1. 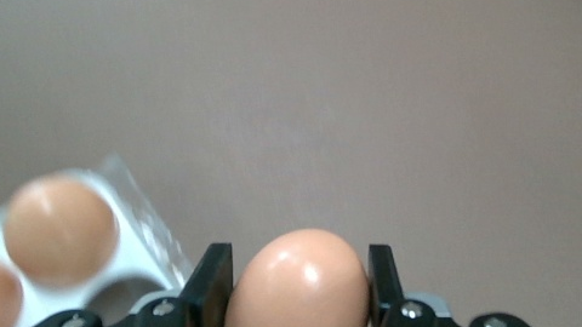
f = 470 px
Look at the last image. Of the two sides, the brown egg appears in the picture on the left.
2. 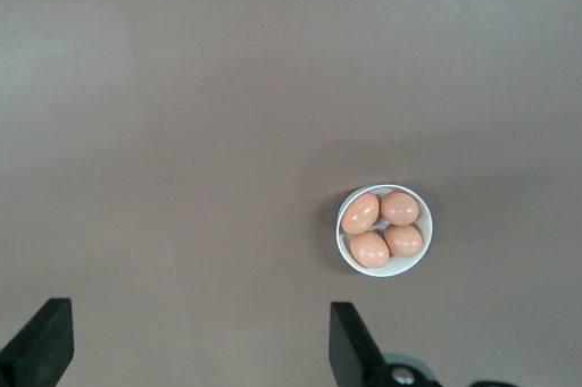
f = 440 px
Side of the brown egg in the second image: right.
